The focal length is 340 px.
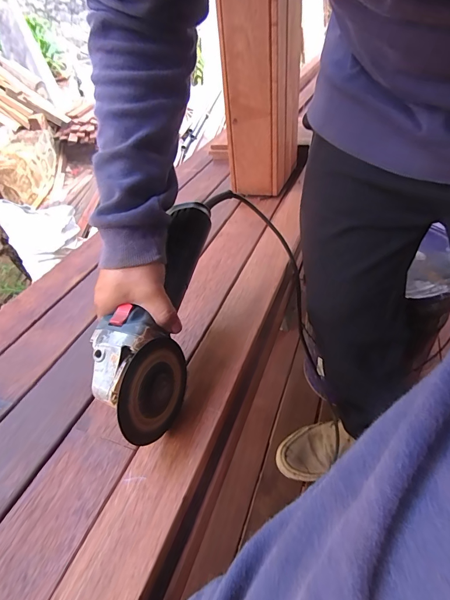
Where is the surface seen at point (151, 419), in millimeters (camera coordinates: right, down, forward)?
(-70, 114, 325)

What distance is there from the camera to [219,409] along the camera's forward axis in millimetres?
365

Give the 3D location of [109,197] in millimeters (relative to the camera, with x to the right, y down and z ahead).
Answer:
(-115, -102, 336)

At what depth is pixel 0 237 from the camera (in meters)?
2.13

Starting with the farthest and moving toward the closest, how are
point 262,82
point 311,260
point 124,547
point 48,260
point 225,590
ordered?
point 48,260, point 262,82, point 311,260, point 124,547, point 225,590

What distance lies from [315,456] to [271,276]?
1.384 feet

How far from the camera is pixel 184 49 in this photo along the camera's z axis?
0.35 m

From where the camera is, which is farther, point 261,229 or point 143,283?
point 261,229

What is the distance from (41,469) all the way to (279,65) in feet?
2.43

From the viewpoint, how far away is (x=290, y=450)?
0.73 m

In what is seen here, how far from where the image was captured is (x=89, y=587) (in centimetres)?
26.1

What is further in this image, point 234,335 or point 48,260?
point 48,260

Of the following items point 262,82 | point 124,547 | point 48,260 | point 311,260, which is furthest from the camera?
point 48,260

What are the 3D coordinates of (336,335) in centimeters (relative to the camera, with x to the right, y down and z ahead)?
(14.9, 4.8, 45.3)

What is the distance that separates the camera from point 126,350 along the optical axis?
0.33 meters

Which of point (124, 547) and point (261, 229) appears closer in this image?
point (124, 547)

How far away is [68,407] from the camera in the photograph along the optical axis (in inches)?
16.43

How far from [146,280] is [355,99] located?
290mm

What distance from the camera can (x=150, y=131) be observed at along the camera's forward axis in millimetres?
344

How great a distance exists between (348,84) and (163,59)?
195 millimetres

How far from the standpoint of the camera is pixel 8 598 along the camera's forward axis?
0.927ft

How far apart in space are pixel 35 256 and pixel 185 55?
1961mm

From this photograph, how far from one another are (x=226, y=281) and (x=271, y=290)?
0.321ft
